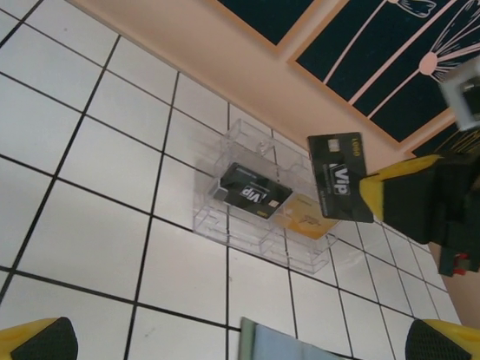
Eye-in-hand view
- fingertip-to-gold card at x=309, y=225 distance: 38.0 centimetres
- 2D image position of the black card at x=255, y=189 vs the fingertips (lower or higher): higher
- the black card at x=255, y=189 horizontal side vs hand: right
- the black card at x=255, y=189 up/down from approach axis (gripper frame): down 8.5 centimetres
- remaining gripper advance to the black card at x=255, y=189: 30.3 centimetres
